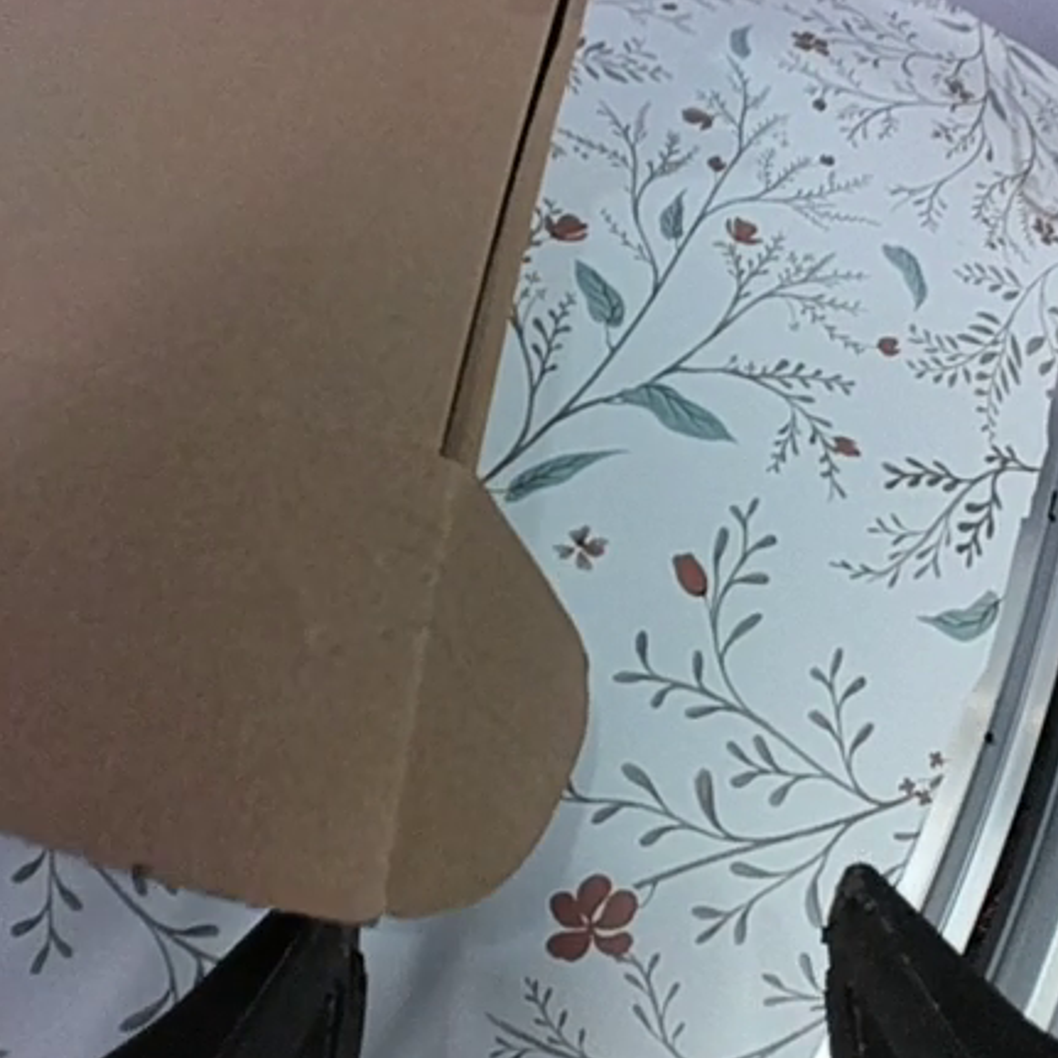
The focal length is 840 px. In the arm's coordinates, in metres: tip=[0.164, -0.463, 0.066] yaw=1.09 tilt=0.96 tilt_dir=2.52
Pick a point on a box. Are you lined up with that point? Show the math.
Box: at (99, 79)
Spot straight below the gripper: (526, 914)
Error right in the picture ≈ -0.104 m
Error up in the picture ≈ 0.136 m
Picture right, in the arm's axes = (cos(yaw), sin(yaw)) = (cos(1.09), sin(1.09)) = (0.462, 0.887)
Picture up, in the arm's axes = (-sin(yaw), cos(yaw)) = (-0.887, 0.462)
Move = error right · picture right + error up · picture up = -0.104 · (0.462, 0.887) + 0.136 · (-0.887, 0.462) = (-0.169, -0.029) m
Goal = tip + move = (0.164, -0.463) + (-0.169, -0.029) = (-0.005, -0.492) m
Distance to move = √((-0.169)² + (-0.029)²) = 0.171 m
Lined up (within 0.02 m)? 0.171 ≥ 0.02, so no
